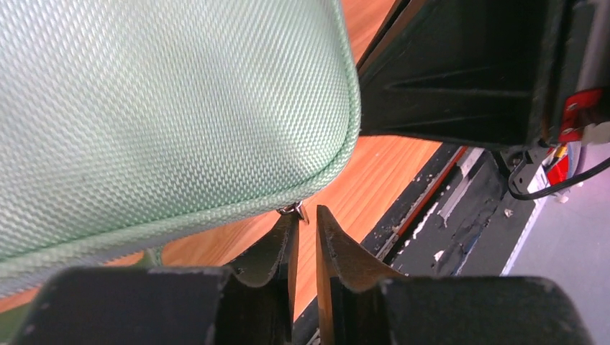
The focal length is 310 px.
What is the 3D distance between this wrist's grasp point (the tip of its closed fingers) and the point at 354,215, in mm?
87

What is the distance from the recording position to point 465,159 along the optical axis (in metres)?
0.303

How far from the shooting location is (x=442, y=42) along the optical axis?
0.099 meters

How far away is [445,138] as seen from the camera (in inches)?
4.77

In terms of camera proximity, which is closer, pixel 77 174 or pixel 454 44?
pixel 77 174

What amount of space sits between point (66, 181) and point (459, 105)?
4.83 inches

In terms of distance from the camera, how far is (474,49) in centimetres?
9.8

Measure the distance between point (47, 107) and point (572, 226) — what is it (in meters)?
0.526

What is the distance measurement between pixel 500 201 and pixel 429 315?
1.117 ft

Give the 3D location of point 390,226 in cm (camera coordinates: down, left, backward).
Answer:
(4.4, -6.9, -26.6)

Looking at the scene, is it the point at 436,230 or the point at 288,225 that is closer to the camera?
the point at 288,225

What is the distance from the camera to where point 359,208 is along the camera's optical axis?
231mm

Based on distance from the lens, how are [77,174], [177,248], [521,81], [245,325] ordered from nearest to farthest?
[245,325] → [77,174] → [521,81] → [177,248]

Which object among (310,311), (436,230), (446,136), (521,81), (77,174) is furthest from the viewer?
(436,230)

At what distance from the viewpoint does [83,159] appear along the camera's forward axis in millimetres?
72

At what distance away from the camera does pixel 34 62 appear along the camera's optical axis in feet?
0.232

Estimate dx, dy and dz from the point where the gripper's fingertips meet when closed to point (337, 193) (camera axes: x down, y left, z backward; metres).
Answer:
(-0.005, -0.020, -0.073)

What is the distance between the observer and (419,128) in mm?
127

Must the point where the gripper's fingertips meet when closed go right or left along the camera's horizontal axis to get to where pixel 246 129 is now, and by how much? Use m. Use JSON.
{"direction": "left", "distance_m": 0.017}

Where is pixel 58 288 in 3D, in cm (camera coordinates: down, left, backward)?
(1.2, 2.8, -3.4)

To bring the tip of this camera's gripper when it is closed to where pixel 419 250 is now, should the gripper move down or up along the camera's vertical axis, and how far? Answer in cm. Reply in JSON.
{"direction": "down", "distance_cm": 4.6}

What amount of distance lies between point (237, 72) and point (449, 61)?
2.73 inches

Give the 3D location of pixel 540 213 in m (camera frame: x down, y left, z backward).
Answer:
(0.045, -0.270, -0.361)

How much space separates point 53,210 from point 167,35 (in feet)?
0.172

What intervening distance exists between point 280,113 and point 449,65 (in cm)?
6.0

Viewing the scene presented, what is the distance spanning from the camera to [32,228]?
0.218ft

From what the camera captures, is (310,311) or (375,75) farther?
(310,311)
